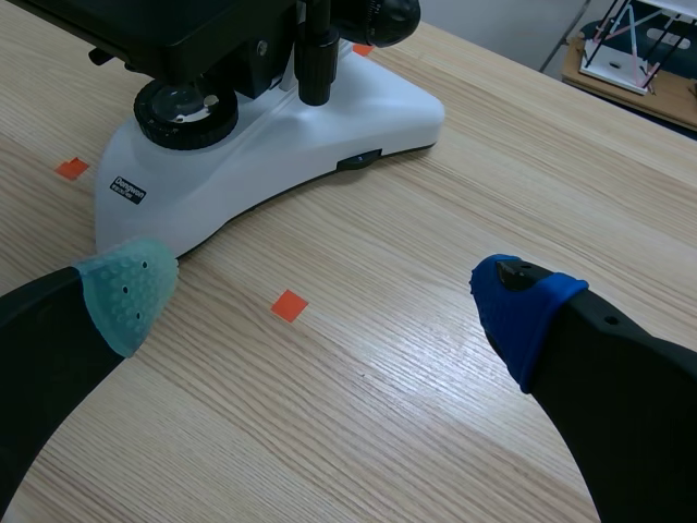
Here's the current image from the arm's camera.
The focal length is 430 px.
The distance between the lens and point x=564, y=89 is 479 millimeters.
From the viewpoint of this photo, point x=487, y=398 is 290 millimeters away.
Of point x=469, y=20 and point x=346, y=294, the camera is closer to point x=346, y=294.
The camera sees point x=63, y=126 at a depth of 364 millimeters.
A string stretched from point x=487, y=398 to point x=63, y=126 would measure 408 millimeters.
